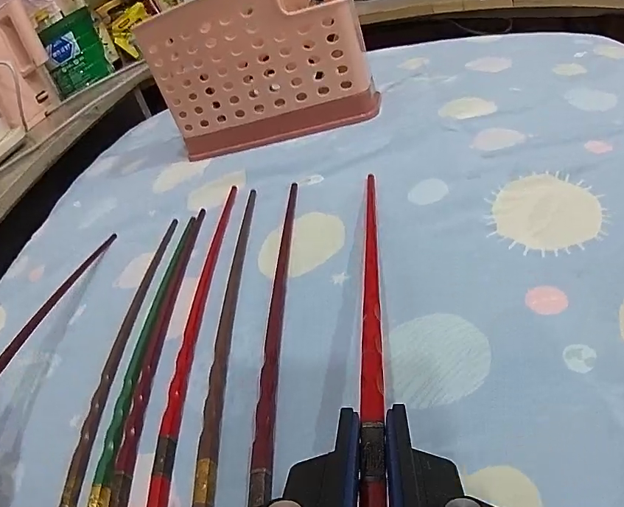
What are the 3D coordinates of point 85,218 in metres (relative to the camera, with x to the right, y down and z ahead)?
(-0.231, -0.041, 0.424)

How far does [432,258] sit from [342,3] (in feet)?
0.730

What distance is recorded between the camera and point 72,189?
511 millimetres

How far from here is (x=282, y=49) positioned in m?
0.344

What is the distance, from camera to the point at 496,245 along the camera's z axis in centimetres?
21.3

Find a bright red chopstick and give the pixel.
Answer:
[370, 317]

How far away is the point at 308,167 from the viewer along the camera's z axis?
33.1 centimetres

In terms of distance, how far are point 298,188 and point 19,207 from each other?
15.23 inches

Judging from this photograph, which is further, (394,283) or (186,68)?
(186,68)

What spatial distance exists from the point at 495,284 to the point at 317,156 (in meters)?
0.186

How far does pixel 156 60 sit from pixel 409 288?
1.006 ft

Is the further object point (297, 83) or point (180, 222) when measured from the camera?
point (297, 83)

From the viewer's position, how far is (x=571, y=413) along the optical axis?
0.137m

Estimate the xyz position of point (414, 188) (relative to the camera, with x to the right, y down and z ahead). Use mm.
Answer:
(61, -40, 270)

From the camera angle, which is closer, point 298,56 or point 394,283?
point 394,283

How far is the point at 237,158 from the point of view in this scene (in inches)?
15.30

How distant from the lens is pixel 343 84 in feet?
1.181

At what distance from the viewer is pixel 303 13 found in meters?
0.319
